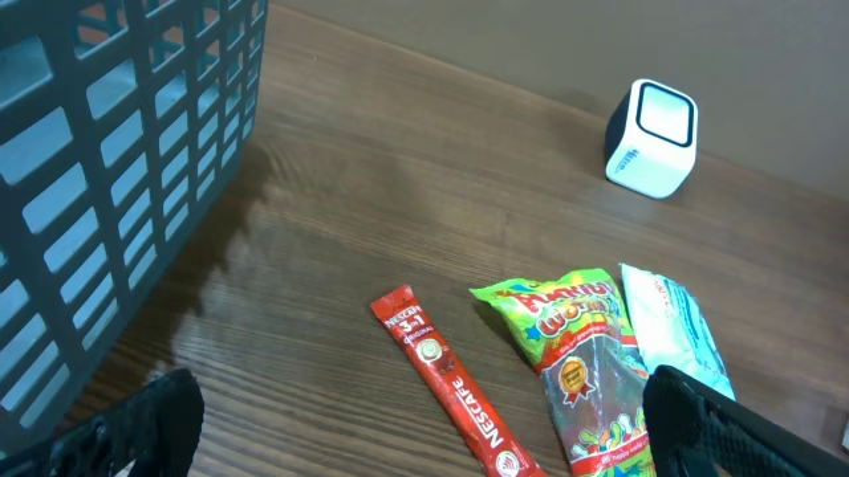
1. How is the pale blue packet positioned relative to the camera? Give its x, y, z in cm, where the axes are x right, y down, z forward.
(19.2, 8.1, 32.6)
2. Camera-frame coordinates of the small white barcode scanner (x right, y down, z forward), in cm?
(26.4, -13.1, 49.6)
